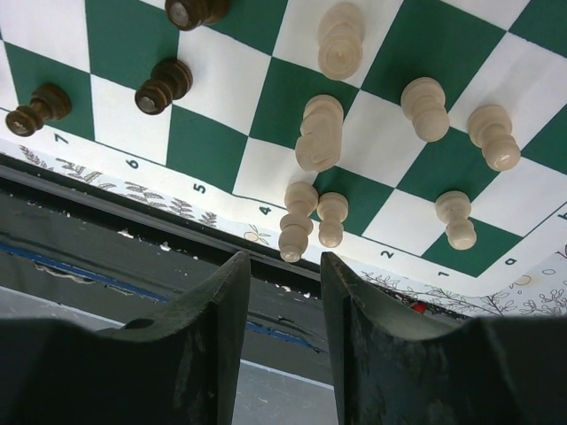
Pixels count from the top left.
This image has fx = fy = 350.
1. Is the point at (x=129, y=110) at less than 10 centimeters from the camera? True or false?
false
